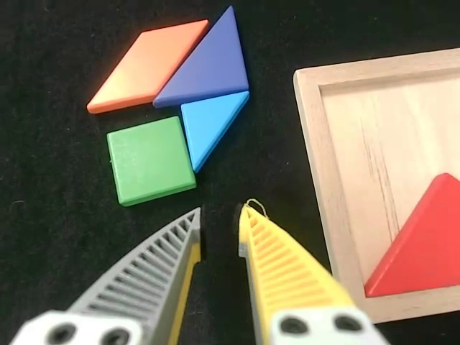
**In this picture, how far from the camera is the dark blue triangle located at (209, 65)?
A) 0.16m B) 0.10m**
A) 0.16m

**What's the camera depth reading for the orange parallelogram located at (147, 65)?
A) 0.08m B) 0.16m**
B) 0.16m

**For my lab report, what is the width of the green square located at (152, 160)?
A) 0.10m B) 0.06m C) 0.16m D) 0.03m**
D) 0.03m

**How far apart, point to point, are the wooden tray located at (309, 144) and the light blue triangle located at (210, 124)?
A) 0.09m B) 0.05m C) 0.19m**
B) 0.05m

